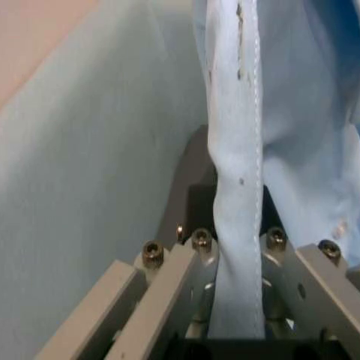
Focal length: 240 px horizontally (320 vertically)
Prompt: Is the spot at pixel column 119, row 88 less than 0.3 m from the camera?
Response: nope

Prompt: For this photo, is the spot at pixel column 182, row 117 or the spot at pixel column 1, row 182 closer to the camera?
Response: Of the spot at pixel column 182, row 117 and the spot at pixel column 1, row 182, the one in front from the camera's view is the spot at pixel column 1, row 182.

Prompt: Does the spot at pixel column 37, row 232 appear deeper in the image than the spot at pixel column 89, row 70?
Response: nope

